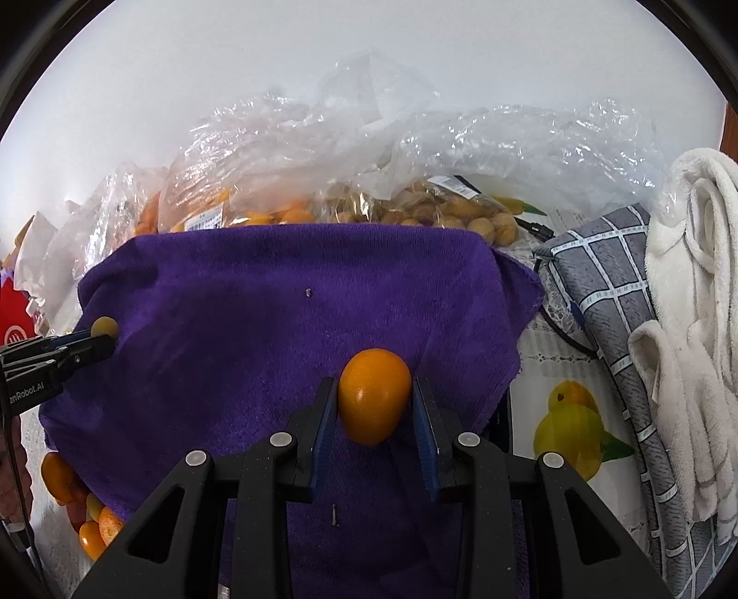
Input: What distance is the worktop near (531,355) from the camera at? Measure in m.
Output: 0.154m
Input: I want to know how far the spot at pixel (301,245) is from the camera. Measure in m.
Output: 0.189m
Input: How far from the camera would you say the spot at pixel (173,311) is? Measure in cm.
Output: 18.8cm
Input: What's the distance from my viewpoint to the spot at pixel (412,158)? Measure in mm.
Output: 149mm
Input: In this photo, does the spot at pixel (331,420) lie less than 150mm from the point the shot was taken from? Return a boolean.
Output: true
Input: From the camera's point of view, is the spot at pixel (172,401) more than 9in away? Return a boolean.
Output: false
